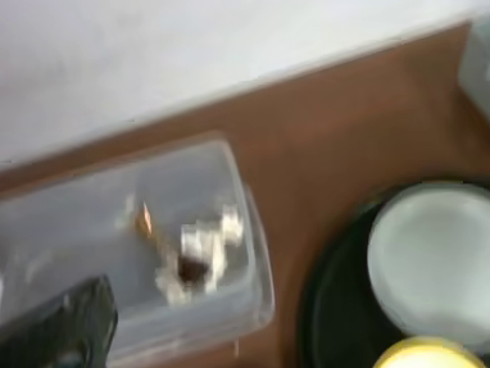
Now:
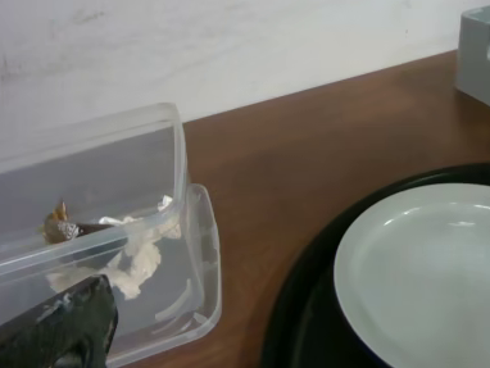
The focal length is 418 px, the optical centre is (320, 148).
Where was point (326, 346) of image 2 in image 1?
[342, 335]
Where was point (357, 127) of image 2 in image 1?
[367, 123]
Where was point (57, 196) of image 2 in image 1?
[137, 198]
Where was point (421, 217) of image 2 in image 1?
[411, 235]
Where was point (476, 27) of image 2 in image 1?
[480, 45]
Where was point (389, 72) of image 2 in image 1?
[399, 49]
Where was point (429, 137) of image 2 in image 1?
[426, 144]
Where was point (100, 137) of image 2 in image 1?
[167, 163]
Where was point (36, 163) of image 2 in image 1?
[119, 181]
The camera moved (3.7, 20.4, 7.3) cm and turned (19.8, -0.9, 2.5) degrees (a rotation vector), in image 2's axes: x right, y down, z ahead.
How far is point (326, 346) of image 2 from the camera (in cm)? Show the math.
In image 1: (342, 335)
Lens distortion: small
With the camera's turn undone = (342, 335) rotated by (-19.8, 0.9, -2.5) degrees = (369, 549)
Shift in y = 549 - 346 = 203 px
Pixels from centre = 549 - 148 = 401 px
Depth = (focal length * move down - pixels from centre * move ahead) / shift = (418 * 20.4 - 401 * 7.3) / 203 = (8527.2 - 2927.3) / 203 = 5599.9 / 203 = 27.6 cm
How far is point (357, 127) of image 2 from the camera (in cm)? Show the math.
In image 1: (367, 123)
Lens distortion: small
With the camera's turn undone = (367, 123) rotated by (-19.8, 0.9, -2.5) degrees = (378, 269)
Shift in y = 269 - 127 = 142 px
Pixels from centre = 269 - 148 = 121 px
Depth = (focal length * move down - pixels from centre * move ahead) / shift = (418 * 20.4 - 121 * 7.3) / 142 = (8527.2 - 883.3) / 142 = 7643.9 / 142 = 53.8 cm
